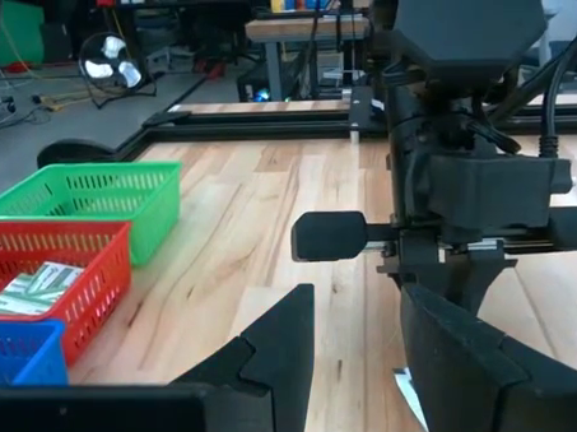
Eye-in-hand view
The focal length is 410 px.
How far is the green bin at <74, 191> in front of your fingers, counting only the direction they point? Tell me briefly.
Something like 13.1 in.

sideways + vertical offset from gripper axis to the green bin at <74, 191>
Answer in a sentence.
It's 10.9 in to the left and 2.1 in down in the gripper's frame.

